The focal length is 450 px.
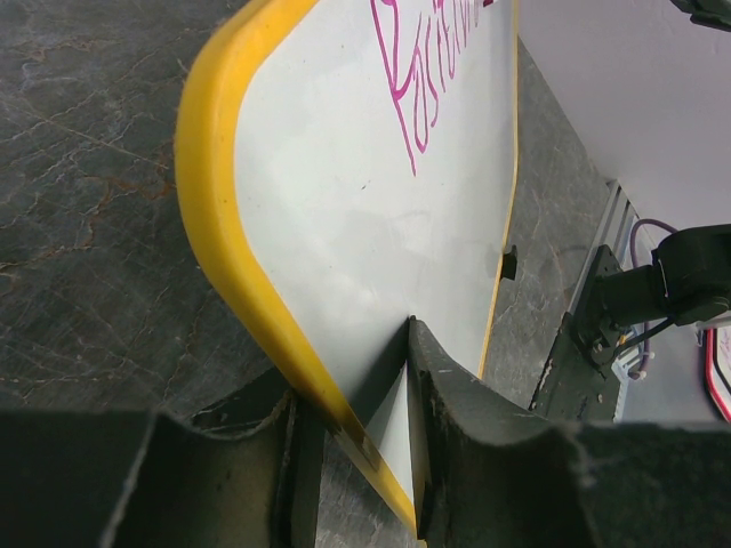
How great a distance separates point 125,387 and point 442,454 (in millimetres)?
176

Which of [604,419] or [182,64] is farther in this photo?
[604,419]

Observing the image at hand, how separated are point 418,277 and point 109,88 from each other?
7.84 inches

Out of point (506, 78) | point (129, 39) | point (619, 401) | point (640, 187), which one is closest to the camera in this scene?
point (129, 39)

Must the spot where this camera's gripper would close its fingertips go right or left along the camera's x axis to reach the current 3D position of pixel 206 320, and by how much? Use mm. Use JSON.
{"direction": "left", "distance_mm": 82}

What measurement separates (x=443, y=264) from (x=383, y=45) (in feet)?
0.32

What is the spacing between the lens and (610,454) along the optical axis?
0.106 ft

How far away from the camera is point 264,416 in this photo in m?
0.08

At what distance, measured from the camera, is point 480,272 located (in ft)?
0.93

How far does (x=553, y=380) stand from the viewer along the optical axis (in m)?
0.42

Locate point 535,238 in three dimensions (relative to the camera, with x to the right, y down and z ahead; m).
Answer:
(0.178, -0.041, 0.490)

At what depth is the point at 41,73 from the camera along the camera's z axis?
0.21 meters

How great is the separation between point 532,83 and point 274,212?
67.5 cm

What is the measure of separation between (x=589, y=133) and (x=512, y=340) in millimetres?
480

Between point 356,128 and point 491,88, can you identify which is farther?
point 491,88

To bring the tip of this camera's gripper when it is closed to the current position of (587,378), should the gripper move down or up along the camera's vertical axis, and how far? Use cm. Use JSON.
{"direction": "down", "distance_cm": 8.8}

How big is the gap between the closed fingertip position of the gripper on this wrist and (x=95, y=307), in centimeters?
12.9

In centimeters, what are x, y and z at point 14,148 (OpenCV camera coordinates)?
(-15.8, -5.6, 19.6)

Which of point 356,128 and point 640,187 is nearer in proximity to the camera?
point 356,128

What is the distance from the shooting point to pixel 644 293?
48.9cm

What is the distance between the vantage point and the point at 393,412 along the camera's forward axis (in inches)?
5.39

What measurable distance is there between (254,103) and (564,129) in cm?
69.9

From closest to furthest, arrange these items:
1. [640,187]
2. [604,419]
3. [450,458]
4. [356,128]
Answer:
[450,458] → [356,128] → [604,419] → [640,187]

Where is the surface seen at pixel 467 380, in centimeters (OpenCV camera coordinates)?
(2.1, 2.4, 10.0)

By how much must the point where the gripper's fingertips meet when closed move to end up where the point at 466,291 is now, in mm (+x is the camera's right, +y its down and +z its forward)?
(53, -11, 91)

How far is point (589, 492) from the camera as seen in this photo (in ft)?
0.10

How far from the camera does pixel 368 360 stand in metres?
0.11
